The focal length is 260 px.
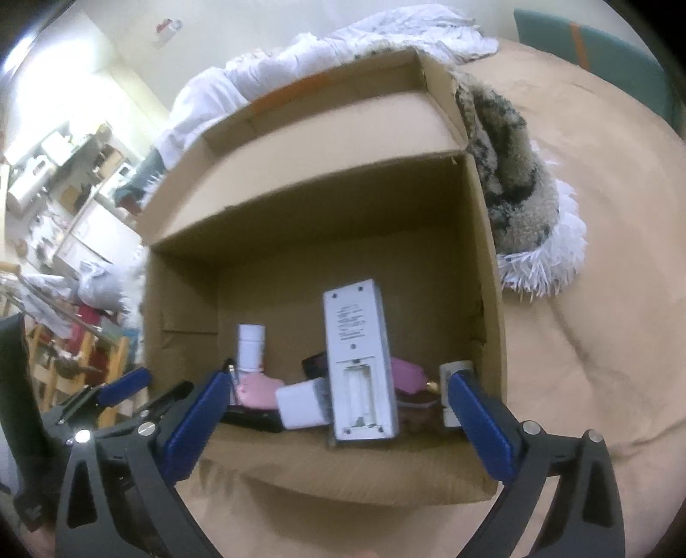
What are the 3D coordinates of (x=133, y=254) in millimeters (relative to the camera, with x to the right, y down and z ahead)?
(-2157, -450, 2108)

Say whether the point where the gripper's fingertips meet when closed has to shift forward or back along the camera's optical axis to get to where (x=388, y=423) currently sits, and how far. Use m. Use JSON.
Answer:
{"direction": "forward", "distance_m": 0.041}

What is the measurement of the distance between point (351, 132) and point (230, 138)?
20.7 centimetres

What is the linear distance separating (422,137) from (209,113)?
58.3cm

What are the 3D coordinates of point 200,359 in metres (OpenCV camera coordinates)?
(-0.159, 0.070, 0.263)

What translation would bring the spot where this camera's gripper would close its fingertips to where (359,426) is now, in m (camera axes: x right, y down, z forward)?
(0.012, 0.060, 0.051)

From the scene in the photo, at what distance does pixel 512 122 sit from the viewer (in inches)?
6.97

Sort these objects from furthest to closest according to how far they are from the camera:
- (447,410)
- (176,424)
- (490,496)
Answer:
(447,410) → (490,496) → (176,424)

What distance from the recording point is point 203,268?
0.279 m

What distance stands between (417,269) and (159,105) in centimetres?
401.1

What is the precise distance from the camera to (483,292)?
4.88 inches

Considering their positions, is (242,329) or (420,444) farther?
(242,329)

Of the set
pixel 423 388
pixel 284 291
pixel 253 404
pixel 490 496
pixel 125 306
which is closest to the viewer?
pixel 490 496

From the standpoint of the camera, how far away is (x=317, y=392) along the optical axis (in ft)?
0.703

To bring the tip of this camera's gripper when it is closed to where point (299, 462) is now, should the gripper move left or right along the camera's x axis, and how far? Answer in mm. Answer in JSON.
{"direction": "left", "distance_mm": 31}

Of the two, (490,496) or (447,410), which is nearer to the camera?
(490,496)

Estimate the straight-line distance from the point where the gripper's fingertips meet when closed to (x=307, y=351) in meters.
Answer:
0.123

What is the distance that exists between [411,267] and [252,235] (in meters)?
0.141

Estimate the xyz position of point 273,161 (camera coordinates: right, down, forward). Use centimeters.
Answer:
(-5.6, -11.3, 19.3)

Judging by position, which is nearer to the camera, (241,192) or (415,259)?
(241,192)

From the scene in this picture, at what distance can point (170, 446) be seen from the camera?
0.194 feet

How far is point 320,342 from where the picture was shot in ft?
0.797

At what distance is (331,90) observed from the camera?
22.7 centimetres

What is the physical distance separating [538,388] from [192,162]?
44.0 centimetres

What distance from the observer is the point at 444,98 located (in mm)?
136

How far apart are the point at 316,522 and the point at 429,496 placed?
14.0 cm

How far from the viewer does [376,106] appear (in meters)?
0.199
